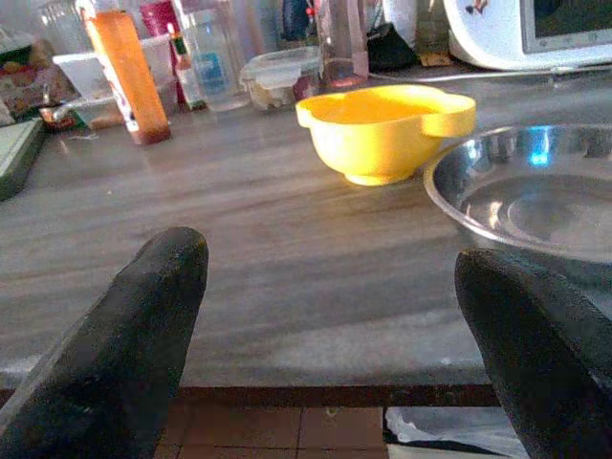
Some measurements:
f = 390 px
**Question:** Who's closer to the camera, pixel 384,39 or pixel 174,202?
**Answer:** pixel 174,202

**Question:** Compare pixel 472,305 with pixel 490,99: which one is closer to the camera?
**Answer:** pixel 472,305

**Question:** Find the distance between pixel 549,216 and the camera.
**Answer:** 225 mm

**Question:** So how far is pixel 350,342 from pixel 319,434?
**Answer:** 825 mm

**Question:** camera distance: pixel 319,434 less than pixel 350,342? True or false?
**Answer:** false

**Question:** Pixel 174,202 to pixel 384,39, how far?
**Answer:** 464 mm

